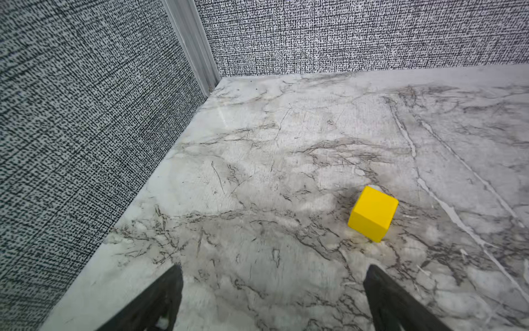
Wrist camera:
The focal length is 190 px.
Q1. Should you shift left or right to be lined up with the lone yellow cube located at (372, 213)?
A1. right

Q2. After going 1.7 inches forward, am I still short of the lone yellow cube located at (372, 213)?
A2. yes

